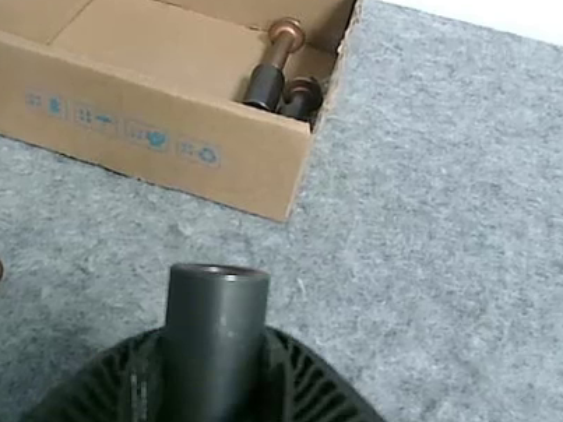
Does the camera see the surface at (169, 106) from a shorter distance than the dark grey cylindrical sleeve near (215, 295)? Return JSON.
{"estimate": false}
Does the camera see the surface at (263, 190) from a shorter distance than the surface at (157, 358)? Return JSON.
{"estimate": false}
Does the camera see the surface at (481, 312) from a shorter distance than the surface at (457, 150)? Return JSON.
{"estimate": true}
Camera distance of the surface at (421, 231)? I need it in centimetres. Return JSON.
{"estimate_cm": 28.5}
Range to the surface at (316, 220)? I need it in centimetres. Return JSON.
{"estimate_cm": 27.8}
